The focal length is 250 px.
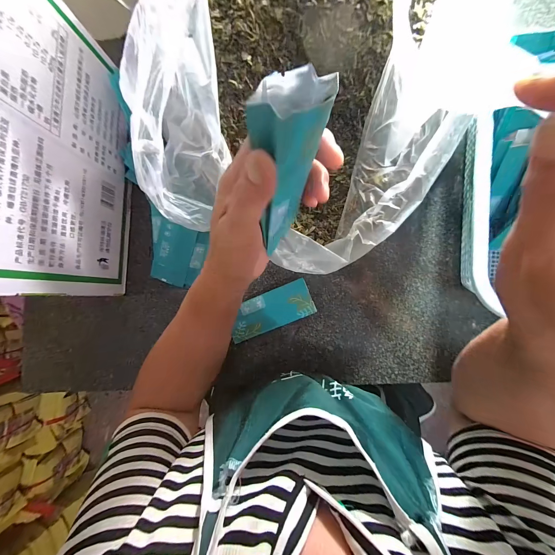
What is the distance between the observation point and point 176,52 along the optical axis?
232 millimetres

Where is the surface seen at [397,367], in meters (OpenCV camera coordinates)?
(0.172, 0.129, 0.364)

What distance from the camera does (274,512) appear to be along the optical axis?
0.180m

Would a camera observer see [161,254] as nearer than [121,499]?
No

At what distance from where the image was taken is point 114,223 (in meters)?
0.384

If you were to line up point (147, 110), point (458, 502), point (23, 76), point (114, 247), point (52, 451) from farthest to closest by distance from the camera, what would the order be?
1. point (52, 451)
2. point (114, 247)
3. point (23, 76)
4. point (147, 110)
5. point (458, 502)

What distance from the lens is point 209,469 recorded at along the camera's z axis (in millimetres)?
212

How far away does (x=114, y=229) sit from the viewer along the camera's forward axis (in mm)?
384

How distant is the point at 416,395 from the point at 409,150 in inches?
16.04

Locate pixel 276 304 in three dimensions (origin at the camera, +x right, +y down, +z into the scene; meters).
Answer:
(-0.002, 0.040, 0.372)

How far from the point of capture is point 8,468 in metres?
0.868

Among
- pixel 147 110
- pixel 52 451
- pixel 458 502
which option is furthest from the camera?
pixel 52 451

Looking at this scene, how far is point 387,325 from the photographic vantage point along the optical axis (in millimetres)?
369

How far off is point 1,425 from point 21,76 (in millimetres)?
1109

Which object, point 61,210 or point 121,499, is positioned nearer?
point 121,499

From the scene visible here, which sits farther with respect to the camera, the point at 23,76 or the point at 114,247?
the point at 114,247

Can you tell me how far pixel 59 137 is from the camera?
298 millimetres

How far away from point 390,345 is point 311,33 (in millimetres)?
378

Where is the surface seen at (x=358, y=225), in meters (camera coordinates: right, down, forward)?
(0.084, -0.054, 0.263)

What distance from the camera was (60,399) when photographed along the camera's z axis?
3.357 ft

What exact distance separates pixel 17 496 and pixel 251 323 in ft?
4.031

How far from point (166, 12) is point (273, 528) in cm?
41.3

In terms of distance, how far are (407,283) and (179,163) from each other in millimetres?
339
